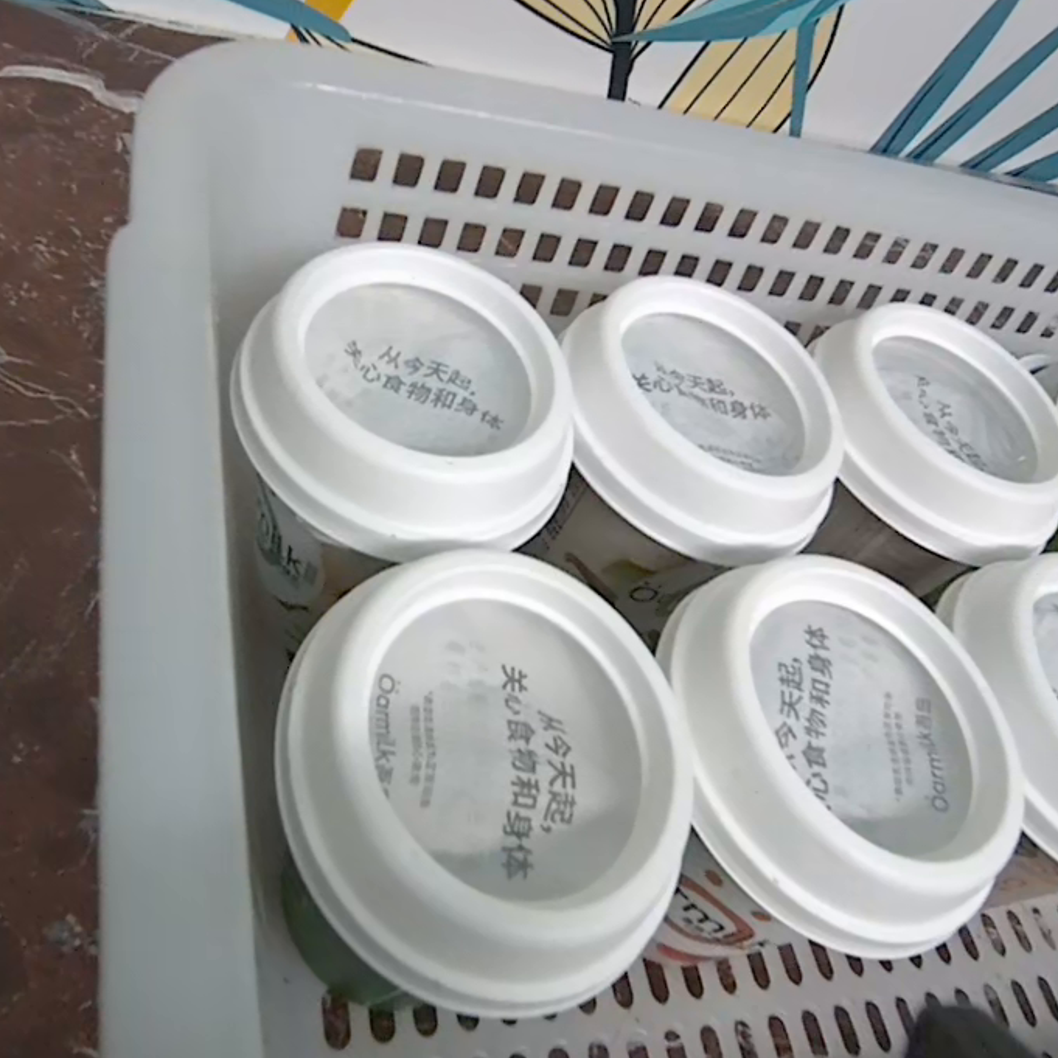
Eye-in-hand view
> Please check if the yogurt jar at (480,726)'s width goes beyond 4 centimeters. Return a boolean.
true
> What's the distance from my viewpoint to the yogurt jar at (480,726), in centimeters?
around 18.1 centimeters
